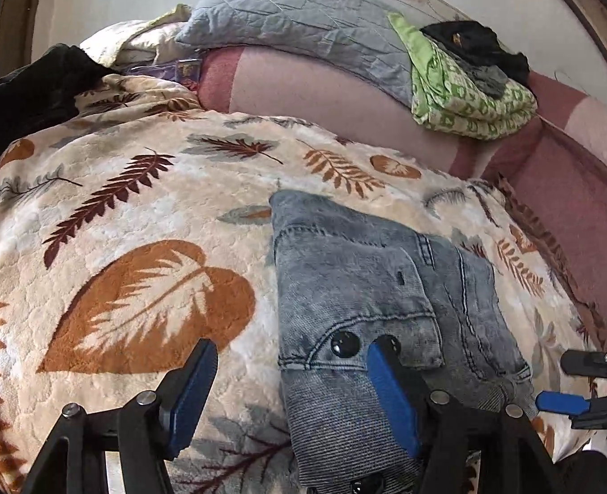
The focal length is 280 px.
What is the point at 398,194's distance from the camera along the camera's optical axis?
351mm

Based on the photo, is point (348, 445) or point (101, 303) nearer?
point (348, 445)

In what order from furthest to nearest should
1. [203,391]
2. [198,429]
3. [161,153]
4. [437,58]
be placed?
[437,58] → [161,153] → [198,429] → [203,391]

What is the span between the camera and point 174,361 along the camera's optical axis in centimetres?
13.4

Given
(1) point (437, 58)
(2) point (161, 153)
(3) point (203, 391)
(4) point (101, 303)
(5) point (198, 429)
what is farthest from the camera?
(1) point (437, 58)

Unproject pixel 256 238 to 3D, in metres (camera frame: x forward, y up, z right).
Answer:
(0.243, 0.008, -0.042)

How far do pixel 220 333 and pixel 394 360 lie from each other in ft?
0.36

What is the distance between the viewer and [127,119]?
375 millimetres

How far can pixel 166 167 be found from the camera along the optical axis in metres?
0.29

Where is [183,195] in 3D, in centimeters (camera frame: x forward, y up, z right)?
(26.1, 5.5, -12.3)

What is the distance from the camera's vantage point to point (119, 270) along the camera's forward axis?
6.65 inches

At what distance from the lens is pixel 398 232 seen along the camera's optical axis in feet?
0.74

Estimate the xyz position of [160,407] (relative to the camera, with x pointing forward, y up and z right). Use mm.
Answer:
(63, -46, -42)

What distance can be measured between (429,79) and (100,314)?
2.305ft

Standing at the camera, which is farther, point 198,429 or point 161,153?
point 161,153

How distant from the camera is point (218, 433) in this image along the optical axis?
112mm

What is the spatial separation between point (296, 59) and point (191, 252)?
0.57 metres

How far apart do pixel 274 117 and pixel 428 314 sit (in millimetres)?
565

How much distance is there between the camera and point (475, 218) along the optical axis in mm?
461

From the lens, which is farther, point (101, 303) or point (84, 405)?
point (101, 303)

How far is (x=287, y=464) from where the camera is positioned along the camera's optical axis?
110 millimetres

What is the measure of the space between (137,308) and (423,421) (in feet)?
0.55

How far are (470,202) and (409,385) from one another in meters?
0.58
